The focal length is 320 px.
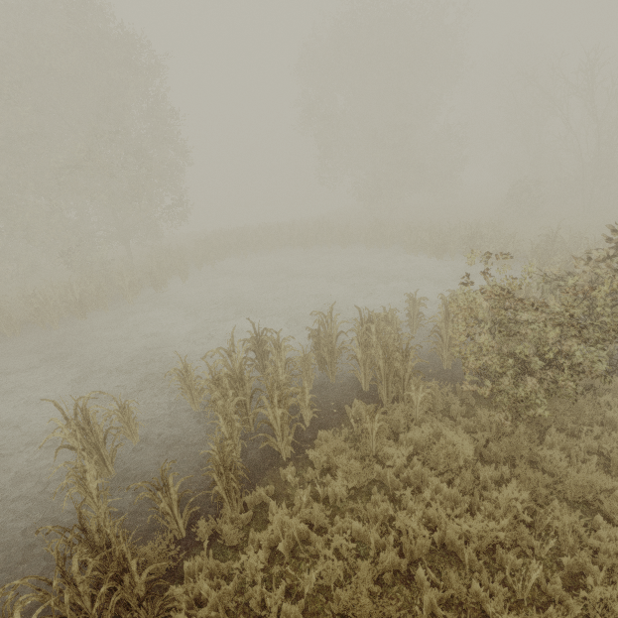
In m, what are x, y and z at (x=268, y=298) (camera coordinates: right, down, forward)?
(-1.96, -0.53, 15.24)

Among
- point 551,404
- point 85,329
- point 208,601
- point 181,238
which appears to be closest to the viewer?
point 208,601

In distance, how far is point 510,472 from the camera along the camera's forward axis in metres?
5.55

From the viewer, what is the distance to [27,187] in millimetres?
16356

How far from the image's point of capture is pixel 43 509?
5874 millimetres

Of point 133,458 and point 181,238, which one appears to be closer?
point 133,458

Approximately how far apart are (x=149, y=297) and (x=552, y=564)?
18022 millimetres

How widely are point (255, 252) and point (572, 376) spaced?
2147cm

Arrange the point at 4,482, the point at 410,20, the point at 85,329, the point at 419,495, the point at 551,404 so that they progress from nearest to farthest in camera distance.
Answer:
the point at 419,495, the point at 551,404, the point at 4,482, the point at 85,329, the point at 410,20

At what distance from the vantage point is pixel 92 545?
13.5ft

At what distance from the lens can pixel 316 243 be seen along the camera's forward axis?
25.5 metres

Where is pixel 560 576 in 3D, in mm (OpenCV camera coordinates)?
(3247, 3451, 4151)

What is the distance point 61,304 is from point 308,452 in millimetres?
15429

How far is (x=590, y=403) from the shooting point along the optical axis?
6411 mm

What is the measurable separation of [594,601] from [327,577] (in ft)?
9.98

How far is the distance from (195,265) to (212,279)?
246 cm

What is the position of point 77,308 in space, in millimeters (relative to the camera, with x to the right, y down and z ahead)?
(-10691, -56, 14583)

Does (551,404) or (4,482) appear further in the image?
(4,482)

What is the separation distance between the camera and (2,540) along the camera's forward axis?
541 cm

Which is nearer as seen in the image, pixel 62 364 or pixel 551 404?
pixel 551 404

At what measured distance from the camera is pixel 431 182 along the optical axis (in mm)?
32183

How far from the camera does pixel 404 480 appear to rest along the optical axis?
552 cm
